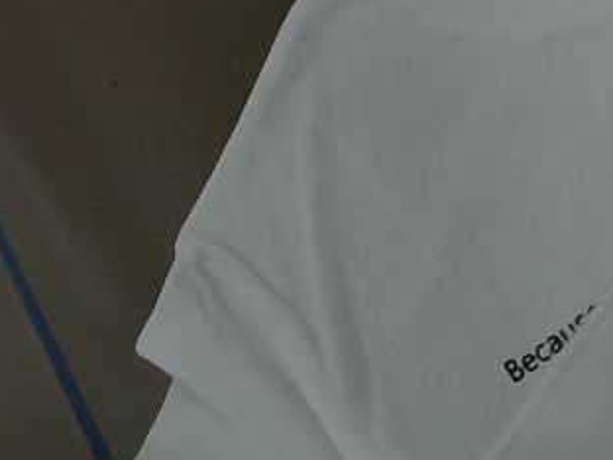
Estimate how far point (378, 402) lies from point (122, 250) in the physical scene. Use millimetres. No need to be exact. Just the number. -> 164
Estimate how far point (555, 89) lies from point (79, 183) in the physical scene. Use millimetres. No need to be exact. Just the number. -> 265
Estimate how far point (250, 352) lies from point (252, 382) in the physical scene. Use millimetres. No need to be exact. Just the number. -> 13
Let me know the depth of point (109, 213). Use millimetres. No need to be exact. Just the number. -> 474
Find the distance between point (250, 352) and the camera. Use millimetres. No need to be exact. Just the number. -> 418
Find the depth of point (252, 382). Use millimetres. No need to be exact. Just the number. -> 417
